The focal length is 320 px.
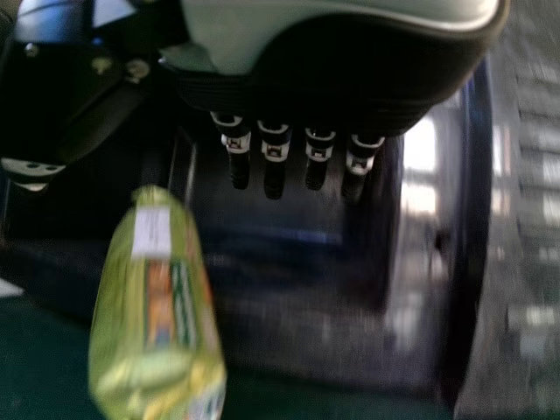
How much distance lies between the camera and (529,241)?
0.12 m

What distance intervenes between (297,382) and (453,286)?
3.90 inches

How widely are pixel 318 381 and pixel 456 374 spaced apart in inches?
2.90

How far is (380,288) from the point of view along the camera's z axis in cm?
16.1

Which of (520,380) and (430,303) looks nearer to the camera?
(520,380)

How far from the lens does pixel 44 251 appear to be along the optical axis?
0.19 metres

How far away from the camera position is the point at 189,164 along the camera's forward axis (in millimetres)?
488

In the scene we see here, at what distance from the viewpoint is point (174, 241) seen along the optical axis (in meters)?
0.14

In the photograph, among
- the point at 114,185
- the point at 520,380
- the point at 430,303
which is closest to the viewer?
the point at 520,380

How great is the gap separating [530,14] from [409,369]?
0.20 m

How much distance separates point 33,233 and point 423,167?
0.30 meters

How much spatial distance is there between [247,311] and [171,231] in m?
0.06

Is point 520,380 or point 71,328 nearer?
point 520,380

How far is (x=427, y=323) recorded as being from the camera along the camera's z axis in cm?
14.8

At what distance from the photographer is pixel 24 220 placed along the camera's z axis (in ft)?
0.69

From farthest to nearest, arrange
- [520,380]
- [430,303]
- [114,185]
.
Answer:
[114,185]
[430,303]
[520,380]

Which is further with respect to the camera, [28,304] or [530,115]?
[28,304]

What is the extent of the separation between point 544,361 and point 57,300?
29.0 cm

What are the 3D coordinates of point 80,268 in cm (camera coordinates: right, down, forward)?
(-14.0, 5.2, 17.9)

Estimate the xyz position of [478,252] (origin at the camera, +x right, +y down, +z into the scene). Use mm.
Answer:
(84, 29, 128)

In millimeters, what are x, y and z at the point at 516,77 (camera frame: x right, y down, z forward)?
(105, -52, 121)

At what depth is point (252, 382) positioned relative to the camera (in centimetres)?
16.1

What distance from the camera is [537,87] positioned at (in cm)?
11.9
